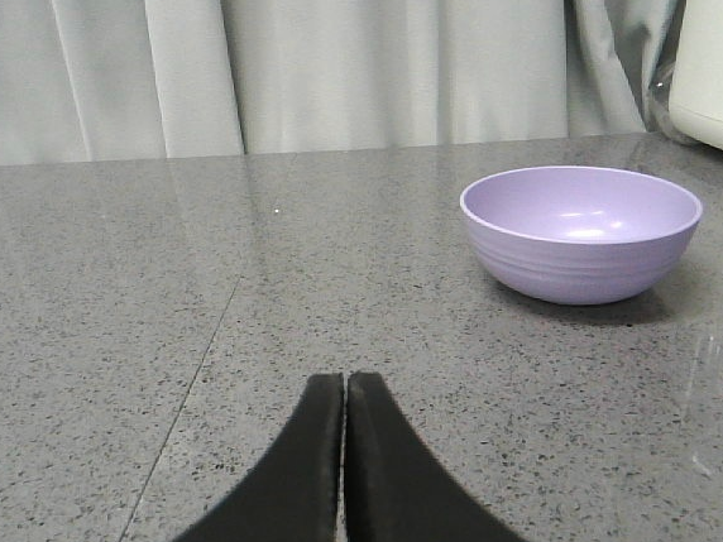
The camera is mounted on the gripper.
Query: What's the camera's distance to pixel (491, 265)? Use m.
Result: 0.38 m.
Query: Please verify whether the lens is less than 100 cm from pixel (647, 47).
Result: Yep.
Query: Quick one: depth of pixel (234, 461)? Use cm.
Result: 27 cm.
